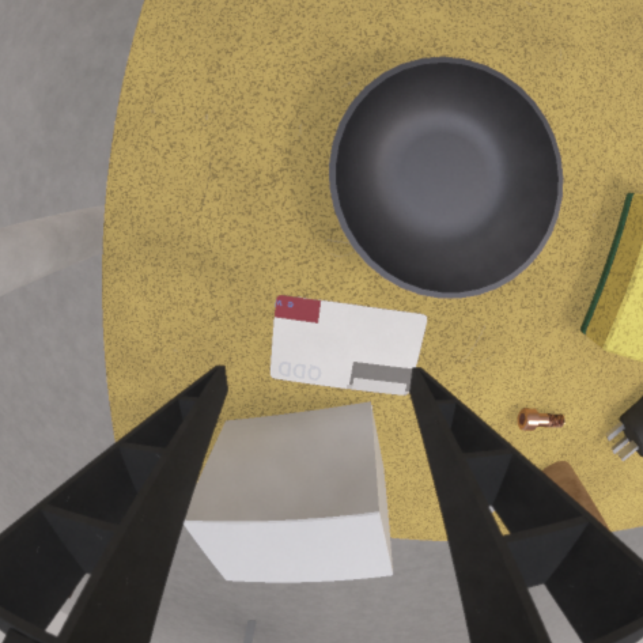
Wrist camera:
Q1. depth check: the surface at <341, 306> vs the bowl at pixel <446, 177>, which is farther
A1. The surface at <341, 306> is further away.

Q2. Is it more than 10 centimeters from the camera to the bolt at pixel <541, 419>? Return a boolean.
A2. true

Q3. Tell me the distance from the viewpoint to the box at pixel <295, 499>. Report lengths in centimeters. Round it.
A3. Looks like 16 centimeters.

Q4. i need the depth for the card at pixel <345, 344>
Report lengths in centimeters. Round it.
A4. I'd say 21 centimeters.

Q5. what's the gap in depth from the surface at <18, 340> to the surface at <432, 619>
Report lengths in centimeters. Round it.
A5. It's 58 centimeters farther away.

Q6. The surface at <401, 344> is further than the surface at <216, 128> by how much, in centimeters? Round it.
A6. I'd say 4 centimeters.

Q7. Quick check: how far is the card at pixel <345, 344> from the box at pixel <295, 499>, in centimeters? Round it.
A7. About 9 centimeters.

